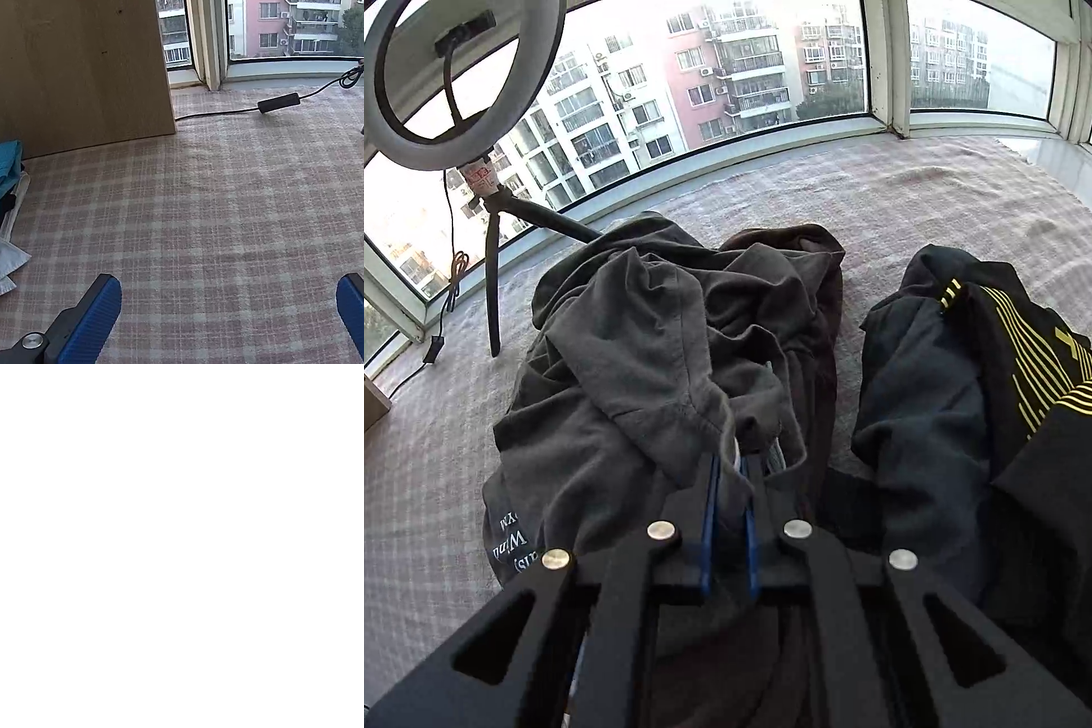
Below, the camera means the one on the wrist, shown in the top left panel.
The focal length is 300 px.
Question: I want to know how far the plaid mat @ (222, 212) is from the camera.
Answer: Depth: 375 millimeters.

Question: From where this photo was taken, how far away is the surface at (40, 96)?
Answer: I'd estimate 442 millimeters.

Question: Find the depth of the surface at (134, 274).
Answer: It's about 341 millimeters away.

